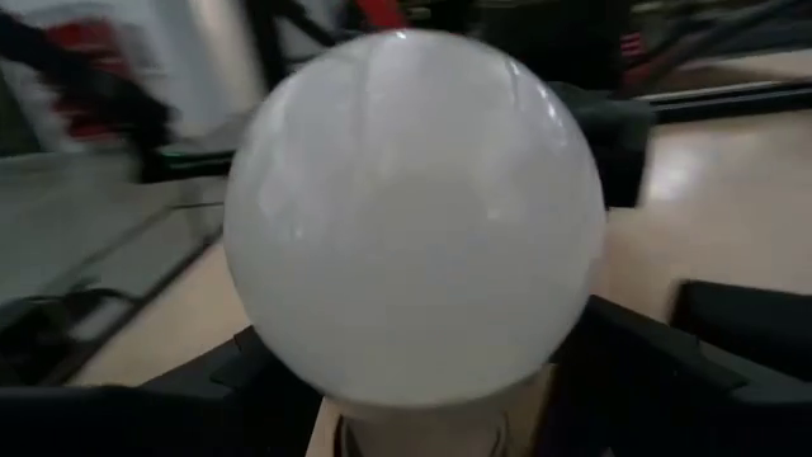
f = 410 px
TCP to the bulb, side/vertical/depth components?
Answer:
In the tool frame, the bulb is offset from the fingertips by 10 mm left, 39 mm up and 40 mm back.
